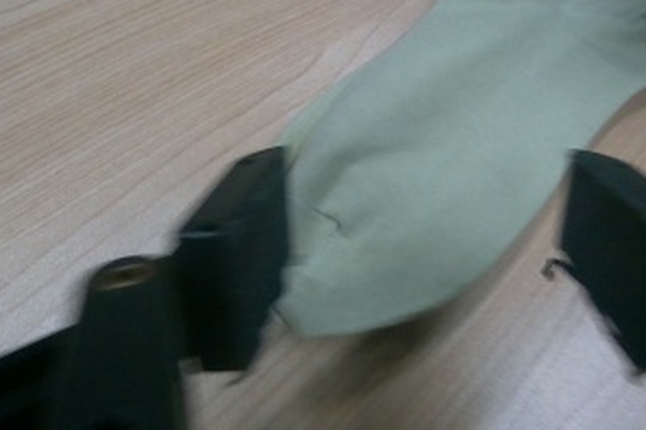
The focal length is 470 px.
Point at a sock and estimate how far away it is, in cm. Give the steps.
Location: (468, 158)
Opposite edges: (377, 58), (535, 211)
Apparent span = √((535 − 377)² + (211 − 58)²) = 220 px
True span ≈ 7.2 cm
Depth = focal length × true span / apparent span = 470 × 7.2 / 220 = 15.4 cm
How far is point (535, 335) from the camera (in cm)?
13.4
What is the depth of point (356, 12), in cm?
18.2
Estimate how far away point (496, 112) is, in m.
0.16
